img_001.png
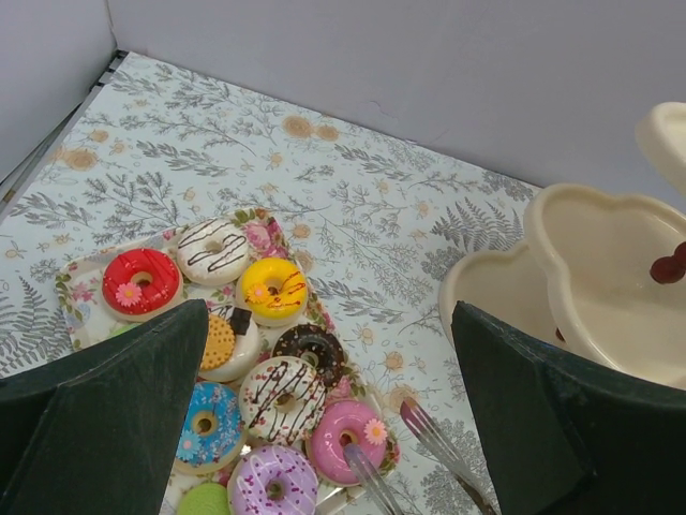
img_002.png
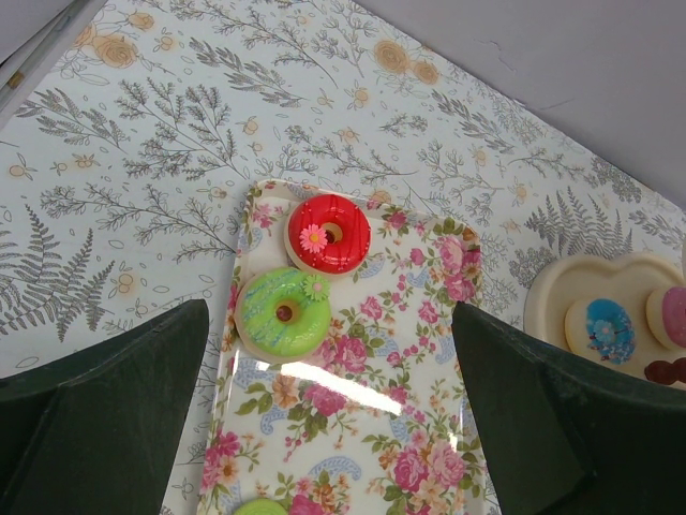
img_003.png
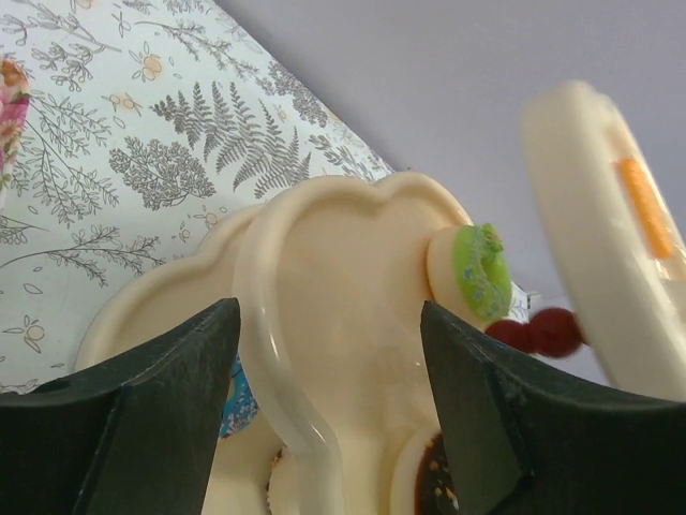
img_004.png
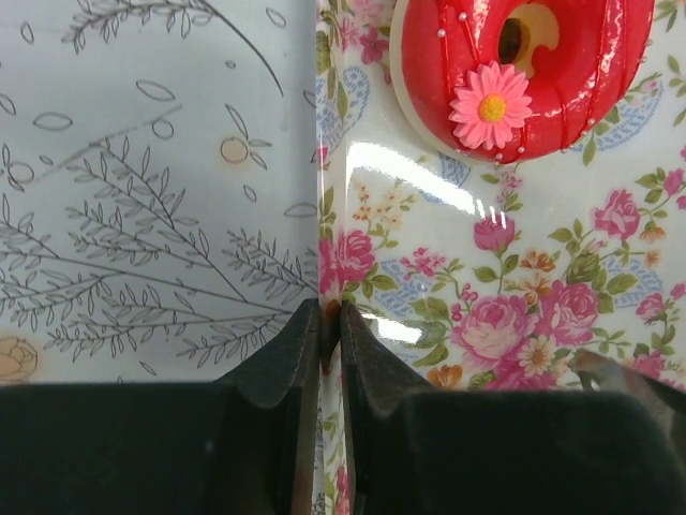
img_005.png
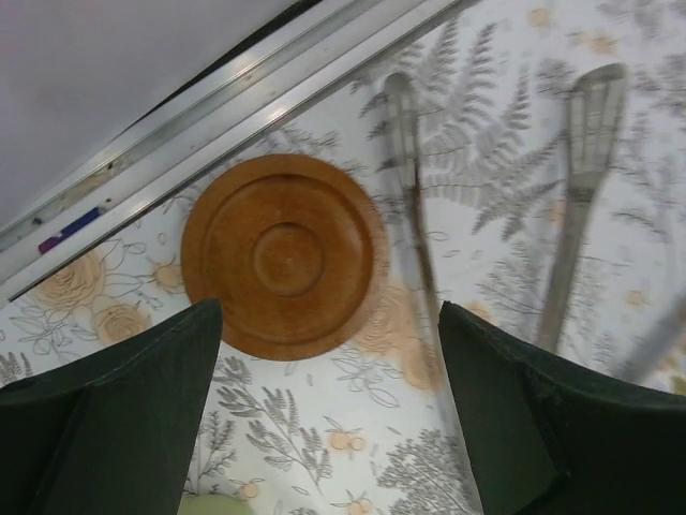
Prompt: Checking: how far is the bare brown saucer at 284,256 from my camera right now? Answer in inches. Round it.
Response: 9 in, roughly.

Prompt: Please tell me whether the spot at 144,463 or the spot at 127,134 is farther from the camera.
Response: the spot at 127,134

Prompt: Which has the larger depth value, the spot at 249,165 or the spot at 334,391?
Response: The spot at 334,391 is further away.

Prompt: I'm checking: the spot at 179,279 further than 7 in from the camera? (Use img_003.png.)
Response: Yes

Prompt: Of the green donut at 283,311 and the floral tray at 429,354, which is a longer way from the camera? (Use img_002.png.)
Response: The floral tray lies farther out.

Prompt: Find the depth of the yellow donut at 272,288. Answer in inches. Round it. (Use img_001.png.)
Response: The yellow donut at 272,288 sits about 16 in away.

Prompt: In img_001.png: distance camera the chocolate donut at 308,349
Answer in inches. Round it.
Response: I'd estimate 15 in.

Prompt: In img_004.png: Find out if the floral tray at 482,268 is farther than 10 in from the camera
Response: No

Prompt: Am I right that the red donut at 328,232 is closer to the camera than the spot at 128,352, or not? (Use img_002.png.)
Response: No

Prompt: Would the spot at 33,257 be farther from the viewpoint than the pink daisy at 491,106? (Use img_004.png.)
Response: Yes

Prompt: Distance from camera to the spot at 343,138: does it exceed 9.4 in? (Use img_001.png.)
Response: Yes

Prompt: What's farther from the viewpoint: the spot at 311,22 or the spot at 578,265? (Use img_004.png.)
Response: Farther: the spot at 578,265

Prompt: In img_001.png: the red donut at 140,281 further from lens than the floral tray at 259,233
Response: No

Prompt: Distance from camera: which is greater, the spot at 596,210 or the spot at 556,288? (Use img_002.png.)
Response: The spot at 596,210, I'd say.

